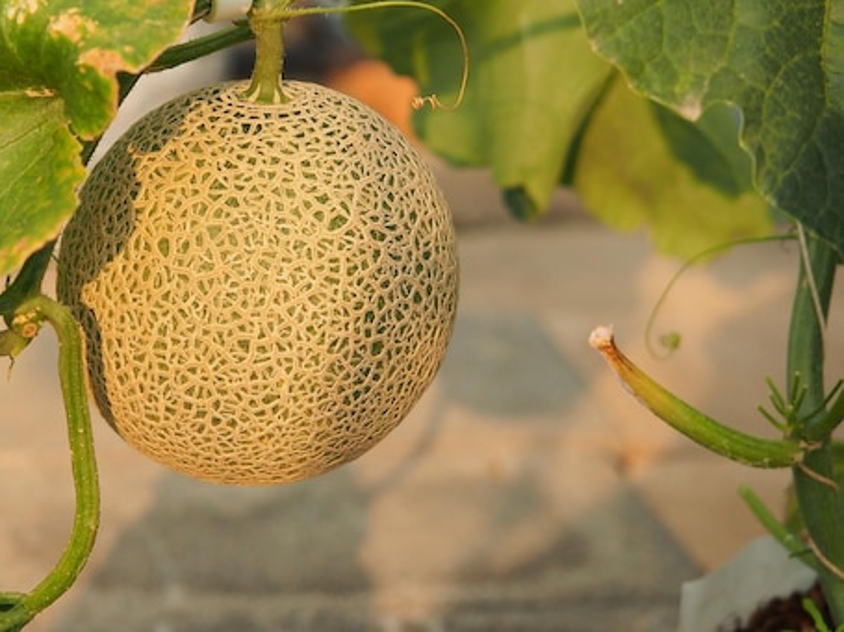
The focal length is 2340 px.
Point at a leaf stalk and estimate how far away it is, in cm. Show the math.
Location: (696, 417)
Endpoints: (590, 345), (785, 467)
Span in pixels = sqrt((785 - 590)^2 + (467 - 345)^2) = 230 px
Physical span ≈ 8.2 cm
Distance from the camera = focal length * physical span / span in pixels = 2340 * 8.2 / 230 = 83.4 cm
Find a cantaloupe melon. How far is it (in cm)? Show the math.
Location: (262, 282)
Endpoints: (180, 467), (340, 97)
Span in pixels = sqrt((340 - 180)^2 + (467 - 97)^2) = 403 px
Physical span ≈ 13.4 cm
Distance from the camera = focal length * physical span / span in pixels = 2340 * 13.4 / 403 = 77.8 cm
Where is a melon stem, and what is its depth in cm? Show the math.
Location: (268, 60)
Endpoints: (266, 102), (268, 17)
Span in pixels = sqrt((268 - 266)^2 + (102 - 17)^2) = 85 px
Physical span ≈ 2.9 cm
Distance from the camera = focal length * physical span / span in pixels = 2340 * 2.9 / 85 = 79.8 cm
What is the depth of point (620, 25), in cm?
73.3
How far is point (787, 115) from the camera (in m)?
0.733
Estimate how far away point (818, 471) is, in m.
0.892
